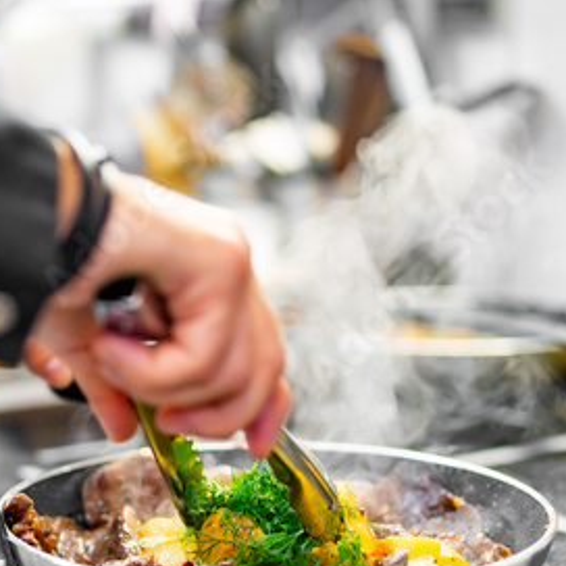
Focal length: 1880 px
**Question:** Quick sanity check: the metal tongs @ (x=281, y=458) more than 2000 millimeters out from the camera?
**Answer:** Nope

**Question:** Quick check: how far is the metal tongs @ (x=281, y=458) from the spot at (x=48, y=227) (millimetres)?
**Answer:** Roughly 202 millimeters.

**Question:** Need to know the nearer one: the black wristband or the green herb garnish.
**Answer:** It looks like the black wristband is nearer.

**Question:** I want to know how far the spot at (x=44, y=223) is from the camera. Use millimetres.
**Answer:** Roughly 741 millimeters.

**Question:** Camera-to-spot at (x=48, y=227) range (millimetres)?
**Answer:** Estimated at 742 millimeters.

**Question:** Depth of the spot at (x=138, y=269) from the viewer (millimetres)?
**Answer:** It's about 758 millimeters away.

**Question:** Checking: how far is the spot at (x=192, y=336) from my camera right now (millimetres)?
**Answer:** 755 millimeters.

